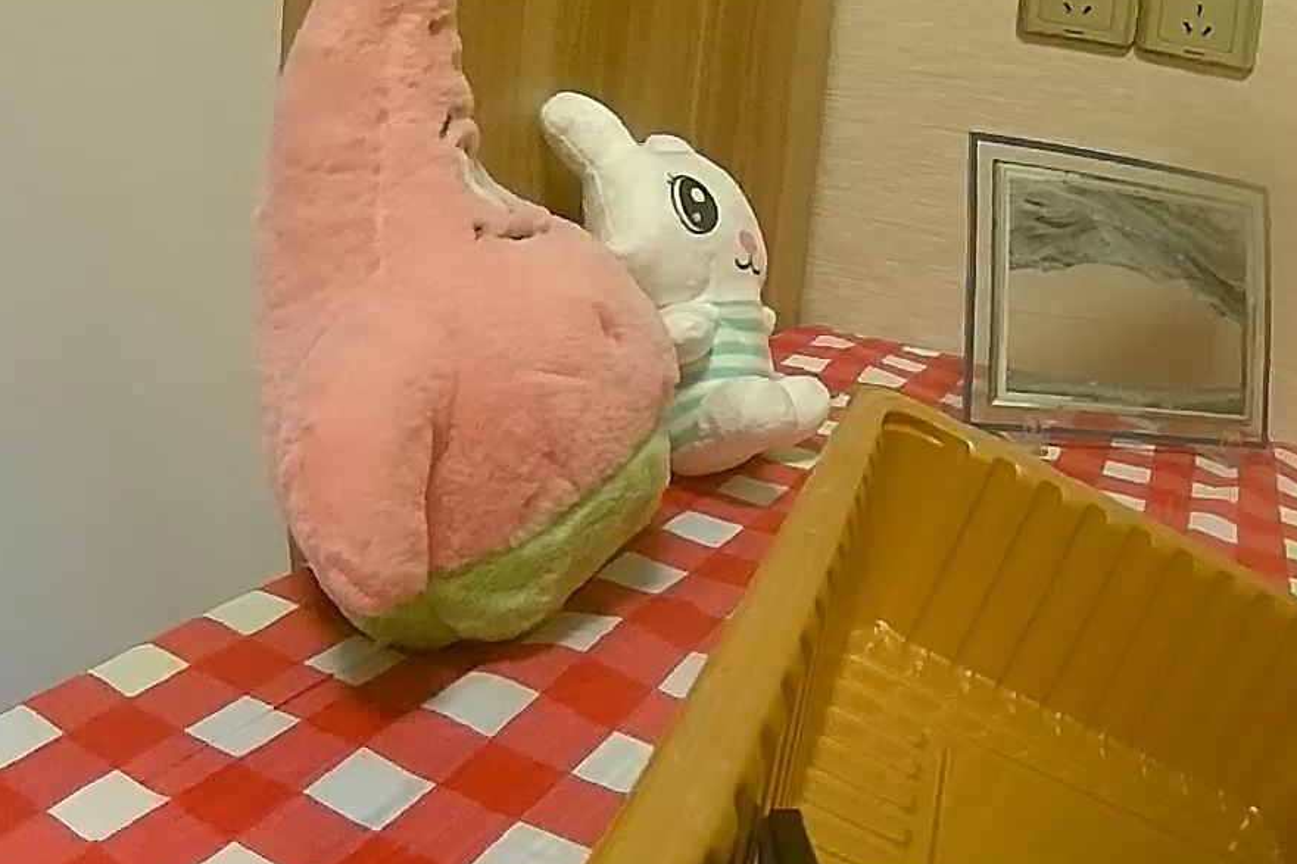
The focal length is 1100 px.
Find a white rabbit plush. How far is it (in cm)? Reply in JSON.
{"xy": [701, 293], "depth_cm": 48.2}
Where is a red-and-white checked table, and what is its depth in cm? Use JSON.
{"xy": [155, 746], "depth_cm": 29.3}
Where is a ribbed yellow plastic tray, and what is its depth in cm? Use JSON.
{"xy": [1053, 720], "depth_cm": 32.9}
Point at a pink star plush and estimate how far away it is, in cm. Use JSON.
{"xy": [436, 364], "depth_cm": 29.9}
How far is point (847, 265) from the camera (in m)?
0.815
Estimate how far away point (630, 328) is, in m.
0.350
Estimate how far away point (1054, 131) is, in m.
0.708
